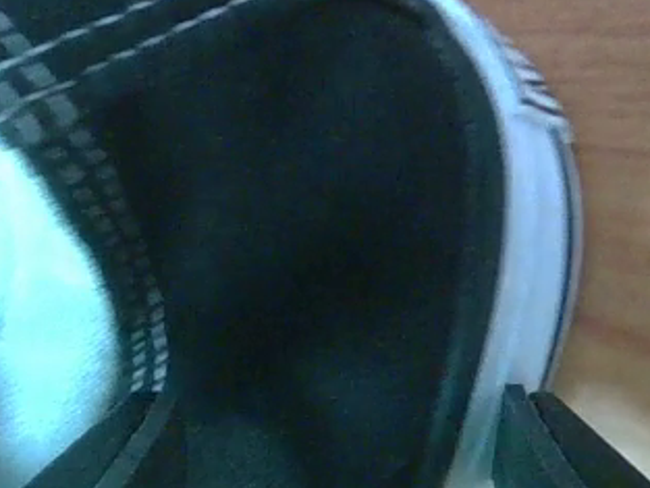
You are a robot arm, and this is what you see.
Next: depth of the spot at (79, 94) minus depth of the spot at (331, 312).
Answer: -30 mm
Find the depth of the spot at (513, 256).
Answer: 93 mm
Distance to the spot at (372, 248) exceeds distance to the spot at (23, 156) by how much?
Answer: 28 mm
